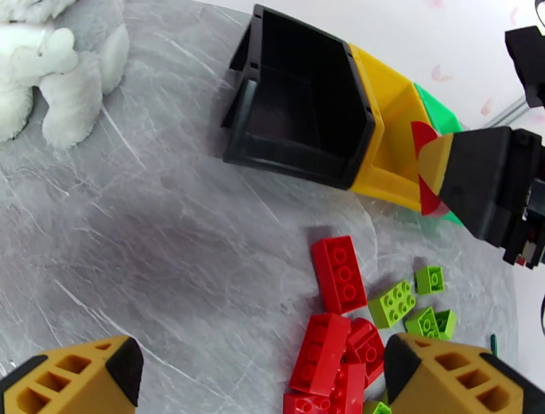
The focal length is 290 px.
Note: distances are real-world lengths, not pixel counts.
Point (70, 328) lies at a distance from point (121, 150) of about 0.14 m.
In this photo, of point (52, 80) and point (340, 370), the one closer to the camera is point (52, 80).
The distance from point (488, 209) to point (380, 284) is 0.18 m.
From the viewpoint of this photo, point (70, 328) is 0.15 m away.
